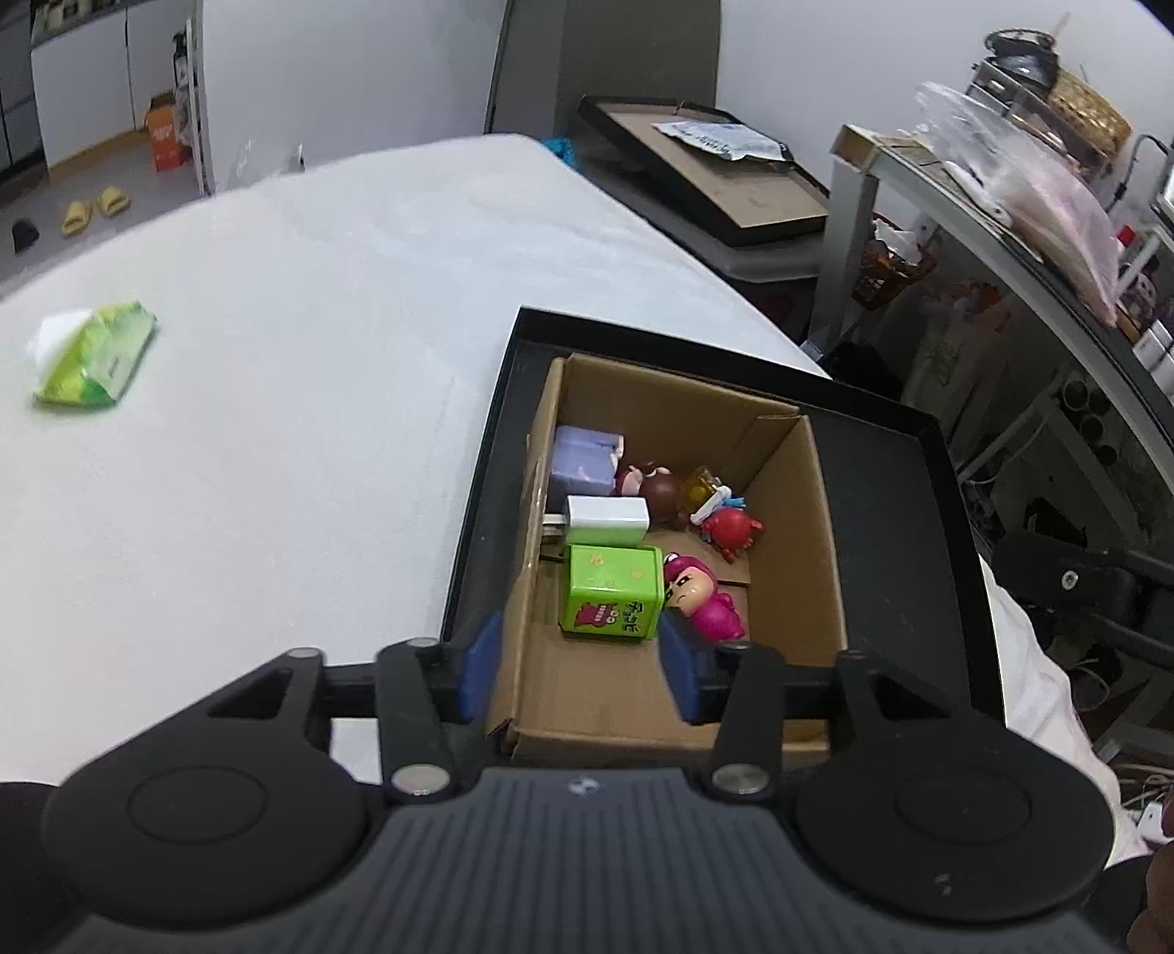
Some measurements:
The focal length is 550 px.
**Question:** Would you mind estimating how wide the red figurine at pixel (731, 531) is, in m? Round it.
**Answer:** 0.03 m

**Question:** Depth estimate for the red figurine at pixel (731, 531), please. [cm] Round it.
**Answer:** 31 cm

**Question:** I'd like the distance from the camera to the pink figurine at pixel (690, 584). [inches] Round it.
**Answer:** 11 in

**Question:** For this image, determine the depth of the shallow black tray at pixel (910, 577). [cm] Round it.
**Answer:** 37 cm

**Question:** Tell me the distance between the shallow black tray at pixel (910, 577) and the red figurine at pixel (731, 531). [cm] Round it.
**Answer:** 18 cm

